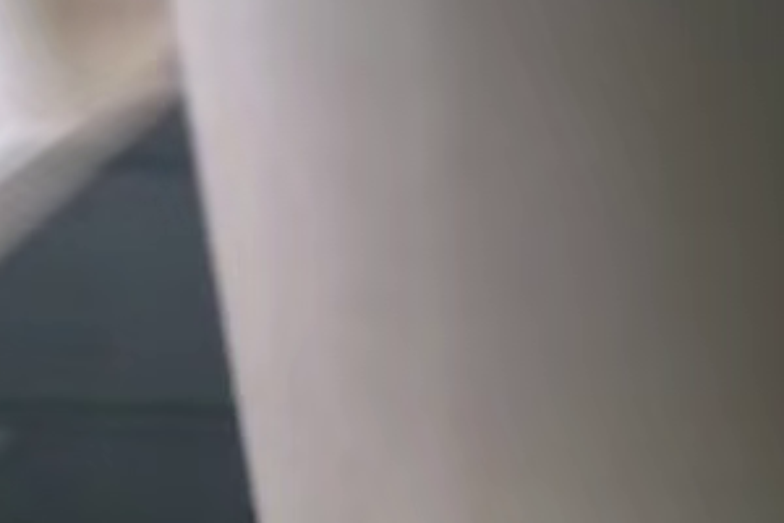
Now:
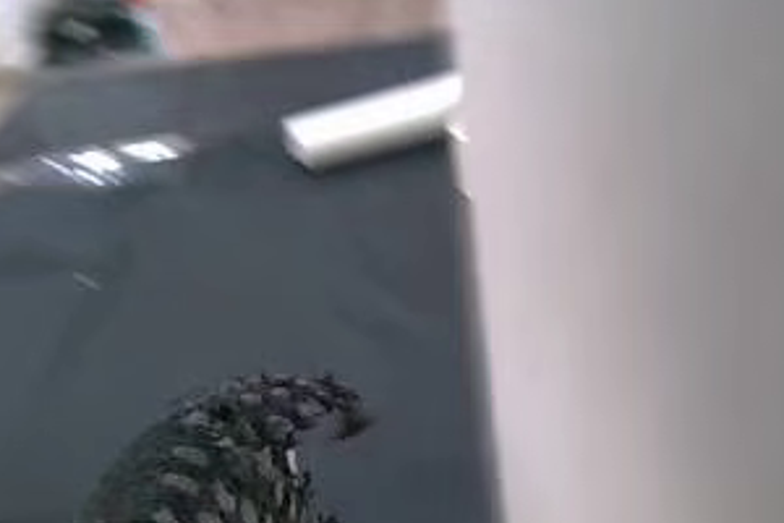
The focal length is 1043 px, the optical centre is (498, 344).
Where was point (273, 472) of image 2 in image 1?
on the gripper
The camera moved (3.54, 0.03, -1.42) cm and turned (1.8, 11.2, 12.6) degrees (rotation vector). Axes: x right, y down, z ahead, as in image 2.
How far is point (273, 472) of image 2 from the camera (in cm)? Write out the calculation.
Match in image 1: it moves with the camera, so can't triangulate
Depth ≈ 8.3 cm
